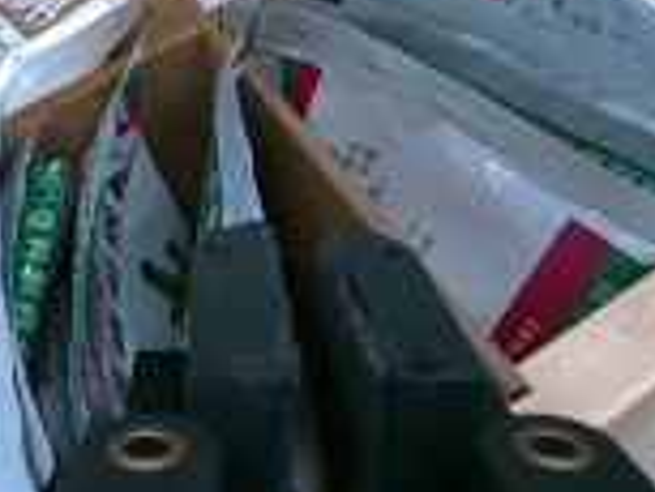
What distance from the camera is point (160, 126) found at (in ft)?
0.49

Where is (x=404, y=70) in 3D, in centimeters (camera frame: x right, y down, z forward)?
(1.1, -2.6, 14.0)

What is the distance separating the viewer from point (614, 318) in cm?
12.3

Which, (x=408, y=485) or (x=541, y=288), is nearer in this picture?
(x=408, y=485)

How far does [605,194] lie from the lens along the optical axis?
13.3cm

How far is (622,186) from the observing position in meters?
0.13

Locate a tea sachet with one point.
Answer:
[233,168]

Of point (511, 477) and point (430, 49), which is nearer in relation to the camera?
point (511, 477)

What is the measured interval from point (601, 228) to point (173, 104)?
67 millimetres

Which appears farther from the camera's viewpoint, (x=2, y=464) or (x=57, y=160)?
(x=57, y=160)

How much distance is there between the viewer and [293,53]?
148mm

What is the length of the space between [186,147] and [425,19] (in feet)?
0.14

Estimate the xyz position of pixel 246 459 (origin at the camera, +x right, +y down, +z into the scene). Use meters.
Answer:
(-0.007, 0.017, 0.075)

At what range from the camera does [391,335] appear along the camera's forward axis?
0.262 feet

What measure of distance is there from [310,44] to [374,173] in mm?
23

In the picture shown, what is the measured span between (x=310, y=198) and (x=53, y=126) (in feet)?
0.13

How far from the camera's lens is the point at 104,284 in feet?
0.43

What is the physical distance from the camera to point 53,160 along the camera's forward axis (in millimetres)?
137
